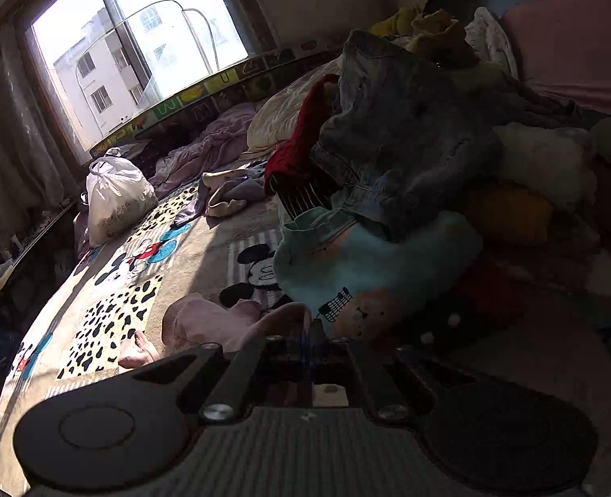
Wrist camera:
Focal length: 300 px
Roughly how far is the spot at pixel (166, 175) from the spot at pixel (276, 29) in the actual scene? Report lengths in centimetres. 100.8
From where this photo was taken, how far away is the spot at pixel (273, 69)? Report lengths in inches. 56.5
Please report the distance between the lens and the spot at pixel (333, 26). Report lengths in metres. 1.345
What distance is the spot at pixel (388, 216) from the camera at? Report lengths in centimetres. 30.1
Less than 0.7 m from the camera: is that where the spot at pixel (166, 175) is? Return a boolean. False
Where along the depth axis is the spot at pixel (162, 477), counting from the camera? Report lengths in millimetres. 34
